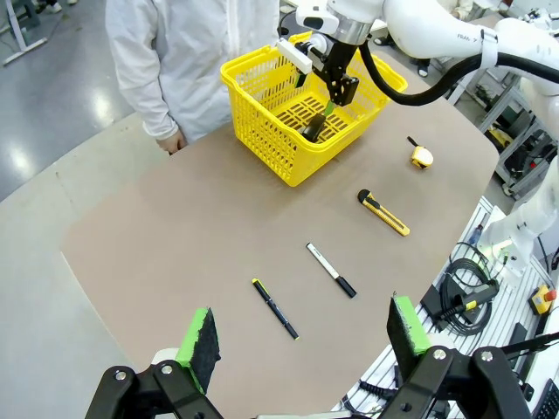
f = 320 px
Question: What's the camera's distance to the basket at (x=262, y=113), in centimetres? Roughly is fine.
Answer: I'd say 52 cm.

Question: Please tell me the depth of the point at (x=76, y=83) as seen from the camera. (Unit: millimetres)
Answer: Close to 1890 mm.

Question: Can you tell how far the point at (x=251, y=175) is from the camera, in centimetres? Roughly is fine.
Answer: It's 67 cm away.

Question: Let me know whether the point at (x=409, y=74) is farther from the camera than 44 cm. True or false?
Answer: True

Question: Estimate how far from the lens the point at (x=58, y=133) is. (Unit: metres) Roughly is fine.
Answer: Estimated at 1.67 m.

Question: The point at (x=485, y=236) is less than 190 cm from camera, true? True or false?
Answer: True

